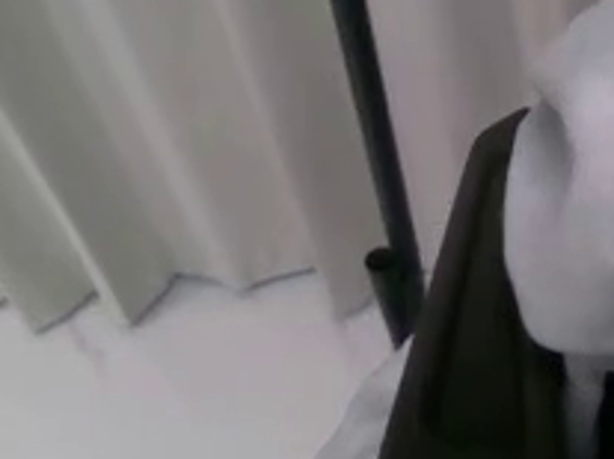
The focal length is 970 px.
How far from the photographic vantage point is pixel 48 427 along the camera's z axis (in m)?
1.600

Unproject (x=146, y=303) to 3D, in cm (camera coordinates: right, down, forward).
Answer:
(-26.6, 12.6, 171.1)

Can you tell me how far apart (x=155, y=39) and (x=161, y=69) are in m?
0.051

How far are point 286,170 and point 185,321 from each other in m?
0.386

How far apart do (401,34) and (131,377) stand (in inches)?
28.90

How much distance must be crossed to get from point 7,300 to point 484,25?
101.2 centimetres

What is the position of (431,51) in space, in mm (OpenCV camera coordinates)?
(171, -243, 1294)

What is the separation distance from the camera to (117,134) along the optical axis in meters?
1.501

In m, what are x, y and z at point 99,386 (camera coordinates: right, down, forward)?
(-0.326, 0.252, 1.632)

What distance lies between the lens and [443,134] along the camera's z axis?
1396mm

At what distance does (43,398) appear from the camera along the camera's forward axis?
1646mm

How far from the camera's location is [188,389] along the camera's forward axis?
158.8 centimetres

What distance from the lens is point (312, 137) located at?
4.662ft

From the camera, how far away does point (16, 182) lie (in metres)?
1.553

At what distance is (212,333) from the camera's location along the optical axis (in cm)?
165.3

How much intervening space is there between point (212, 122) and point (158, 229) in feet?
0.902

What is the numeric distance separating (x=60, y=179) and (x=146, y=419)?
1.295ft

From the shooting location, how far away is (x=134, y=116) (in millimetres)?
1459
